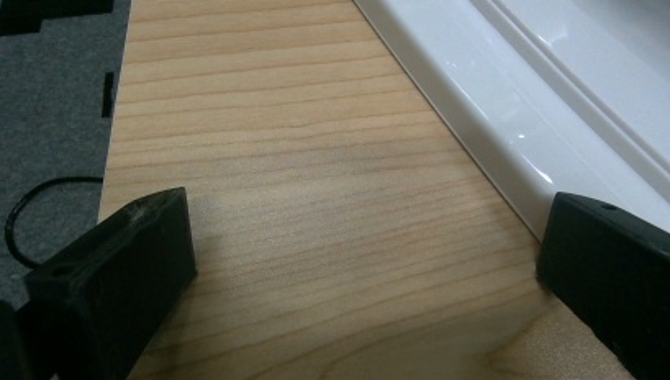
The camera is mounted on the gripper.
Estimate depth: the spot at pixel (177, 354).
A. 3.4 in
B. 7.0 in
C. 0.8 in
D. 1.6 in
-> A. 3.4 in
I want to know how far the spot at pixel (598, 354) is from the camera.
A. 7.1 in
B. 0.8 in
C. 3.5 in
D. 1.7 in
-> C. 3.5 in
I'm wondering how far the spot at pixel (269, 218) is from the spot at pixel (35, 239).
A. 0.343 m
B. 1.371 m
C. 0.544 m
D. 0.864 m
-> D. 0.864 m
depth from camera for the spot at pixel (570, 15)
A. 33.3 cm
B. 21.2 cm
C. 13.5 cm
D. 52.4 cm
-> C. 13.5 cm
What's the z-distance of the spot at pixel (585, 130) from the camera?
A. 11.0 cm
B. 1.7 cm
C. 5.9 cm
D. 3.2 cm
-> A. 11.0 cm
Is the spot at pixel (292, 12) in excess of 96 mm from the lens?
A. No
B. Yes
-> B. Yes
